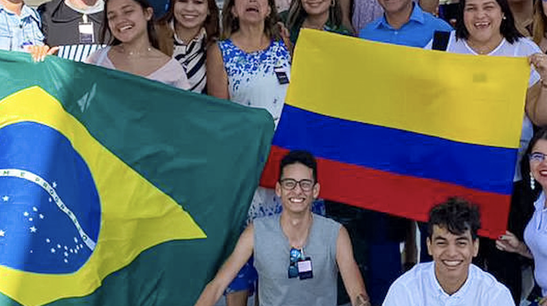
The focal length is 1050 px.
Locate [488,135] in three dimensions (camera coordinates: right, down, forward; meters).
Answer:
(1.03, -0.08, 4.98)

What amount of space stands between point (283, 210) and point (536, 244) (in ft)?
3.82

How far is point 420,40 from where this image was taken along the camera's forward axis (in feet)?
18.1

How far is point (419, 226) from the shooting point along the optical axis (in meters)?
5.39

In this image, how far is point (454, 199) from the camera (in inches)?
160

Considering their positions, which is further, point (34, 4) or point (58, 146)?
point (34, 4)

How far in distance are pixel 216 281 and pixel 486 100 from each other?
1.54m

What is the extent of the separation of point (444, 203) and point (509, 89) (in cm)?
113

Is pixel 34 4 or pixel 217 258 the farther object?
pixel 34 4

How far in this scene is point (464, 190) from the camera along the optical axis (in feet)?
16.4

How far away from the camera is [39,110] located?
488 centimetres

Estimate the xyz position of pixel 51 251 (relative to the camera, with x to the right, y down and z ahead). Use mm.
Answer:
(-1007, 448, 4851)

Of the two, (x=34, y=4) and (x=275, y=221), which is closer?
(x=275, y=221)

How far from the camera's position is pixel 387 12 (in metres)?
5.54

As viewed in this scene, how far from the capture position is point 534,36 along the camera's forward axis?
5.14 meters

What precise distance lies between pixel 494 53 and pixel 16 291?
8.26ft

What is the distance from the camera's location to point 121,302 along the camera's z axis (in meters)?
4.92

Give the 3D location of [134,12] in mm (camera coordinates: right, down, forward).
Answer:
(-665, -676, 5064)

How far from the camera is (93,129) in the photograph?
491 cm

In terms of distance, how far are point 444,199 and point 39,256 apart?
6.28 feet

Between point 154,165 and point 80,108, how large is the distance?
1.40 feet
